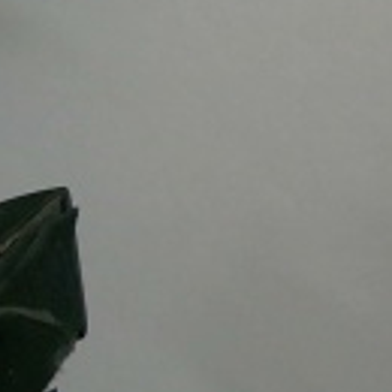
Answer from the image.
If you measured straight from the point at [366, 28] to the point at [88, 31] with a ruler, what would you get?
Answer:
4.9 in
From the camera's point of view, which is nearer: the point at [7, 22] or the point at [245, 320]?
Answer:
the point at [245, 320]
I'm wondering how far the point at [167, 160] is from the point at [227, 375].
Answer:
3.5 in
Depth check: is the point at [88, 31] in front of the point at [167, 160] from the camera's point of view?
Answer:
no
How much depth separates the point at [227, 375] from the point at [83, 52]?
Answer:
4.0 in
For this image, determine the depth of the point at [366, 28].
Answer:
10.8 in
